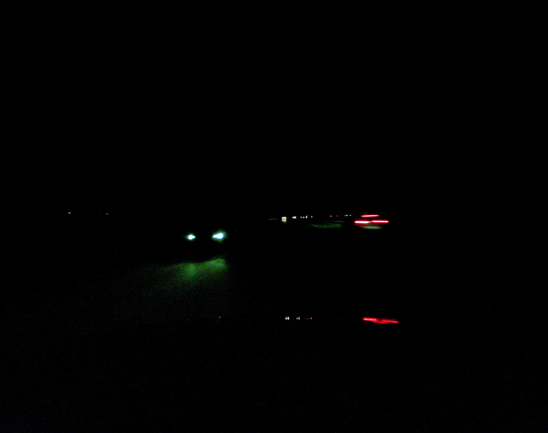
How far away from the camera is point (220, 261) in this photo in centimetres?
744

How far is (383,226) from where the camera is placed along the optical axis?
11.9 meters

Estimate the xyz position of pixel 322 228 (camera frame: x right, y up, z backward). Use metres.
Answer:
(5.01, -1.01, -20.49)

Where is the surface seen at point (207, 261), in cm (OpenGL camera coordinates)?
(-263, -167, -745)

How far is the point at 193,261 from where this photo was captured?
7.64 metres

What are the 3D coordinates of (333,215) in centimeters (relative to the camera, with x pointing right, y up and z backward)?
(1023, 47, -3345)

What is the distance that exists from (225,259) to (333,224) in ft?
67.1

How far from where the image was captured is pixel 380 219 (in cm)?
1205

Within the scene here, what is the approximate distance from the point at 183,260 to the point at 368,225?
35.4 ft

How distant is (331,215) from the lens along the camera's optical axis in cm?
3363

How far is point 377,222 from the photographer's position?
1190cm

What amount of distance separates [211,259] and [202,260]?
38 cm

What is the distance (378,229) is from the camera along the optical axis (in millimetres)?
11854

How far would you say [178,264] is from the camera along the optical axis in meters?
7.22

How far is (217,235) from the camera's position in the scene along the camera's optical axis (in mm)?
9251
